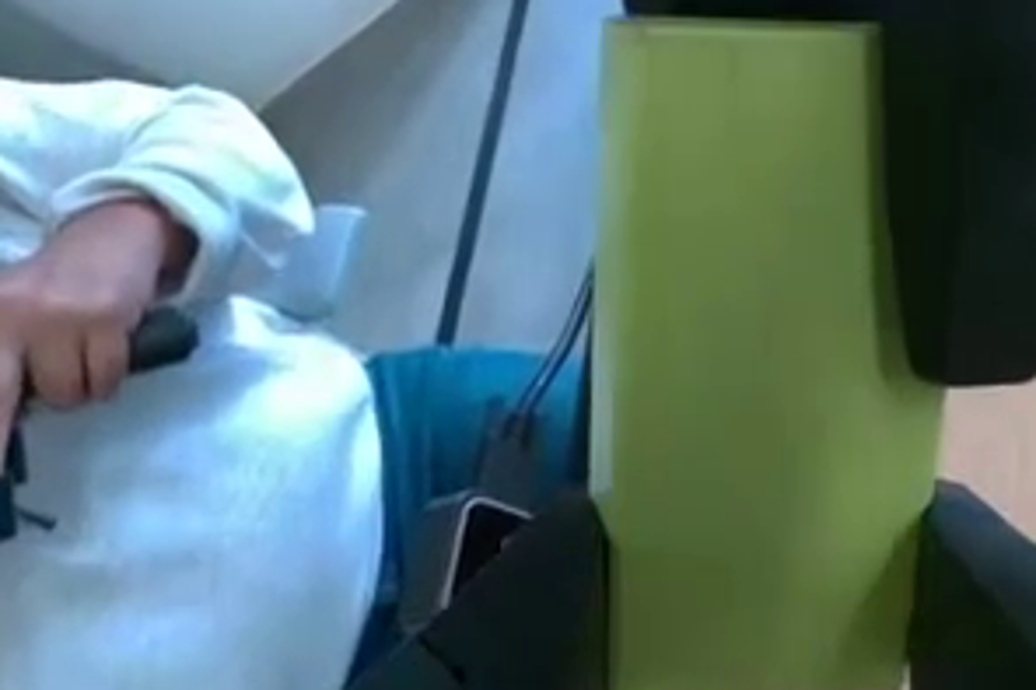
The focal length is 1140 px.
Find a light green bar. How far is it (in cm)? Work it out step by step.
Pixel: (764, 418)
Opposite edges: (596, 367), (904, 367)
Size in pixels = 904 − 596 = 308 px
True size ≈ 2.5 cm
Depth = focal length × true size / size in pixels = 1140 × 2.5 / 308 = 9.3 cm
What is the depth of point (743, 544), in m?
0.096
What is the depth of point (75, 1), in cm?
318.5
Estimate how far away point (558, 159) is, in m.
2.261
